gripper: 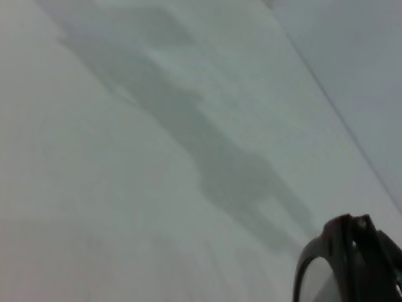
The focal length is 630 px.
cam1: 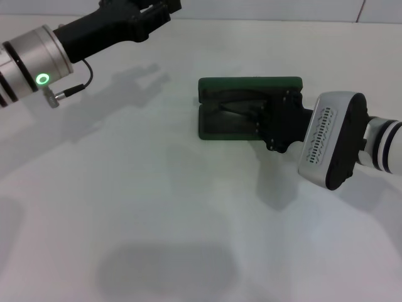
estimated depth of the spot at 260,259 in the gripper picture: 13.1 inches
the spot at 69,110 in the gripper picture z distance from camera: 12.6 inches
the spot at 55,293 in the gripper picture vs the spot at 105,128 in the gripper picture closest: the spot at 55,293 in the gripper picture
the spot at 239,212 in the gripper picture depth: 14.0 inches
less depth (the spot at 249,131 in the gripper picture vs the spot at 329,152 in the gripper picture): the spot at 249,131 in the gripper picture
